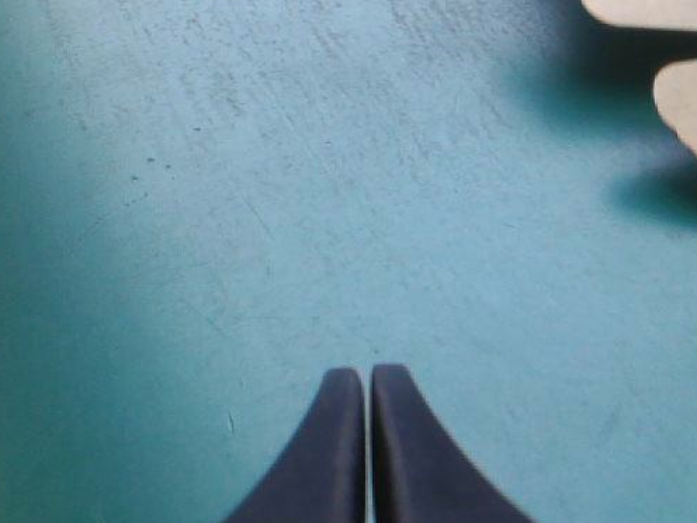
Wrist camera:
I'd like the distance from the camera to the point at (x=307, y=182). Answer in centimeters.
34.4cm

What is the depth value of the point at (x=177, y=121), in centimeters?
37.1cm

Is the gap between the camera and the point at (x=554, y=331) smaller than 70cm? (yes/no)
yes

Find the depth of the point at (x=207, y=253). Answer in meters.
0.319m

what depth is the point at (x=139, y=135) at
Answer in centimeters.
36.5cm

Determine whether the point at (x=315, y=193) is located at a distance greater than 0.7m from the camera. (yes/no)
no

